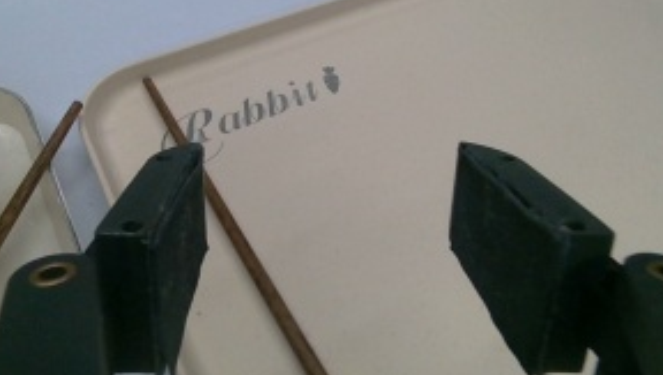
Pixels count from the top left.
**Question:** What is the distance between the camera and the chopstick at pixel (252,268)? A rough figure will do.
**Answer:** Approximately 194 millimeters

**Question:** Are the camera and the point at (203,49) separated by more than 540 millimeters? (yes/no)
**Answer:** No

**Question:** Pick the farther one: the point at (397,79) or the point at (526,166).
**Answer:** The point at (397,79)

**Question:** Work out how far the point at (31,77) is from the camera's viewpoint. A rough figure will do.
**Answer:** Approximately 246 millimeters

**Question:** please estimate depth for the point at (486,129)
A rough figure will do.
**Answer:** Approximately 253 millimeters

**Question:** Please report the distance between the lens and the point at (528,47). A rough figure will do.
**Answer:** Approximately 296 millimeters

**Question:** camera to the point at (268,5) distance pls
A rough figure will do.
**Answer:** Approximately 300 millimeters

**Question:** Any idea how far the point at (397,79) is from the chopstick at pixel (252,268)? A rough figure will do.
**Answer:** Approximately 133 millimeters

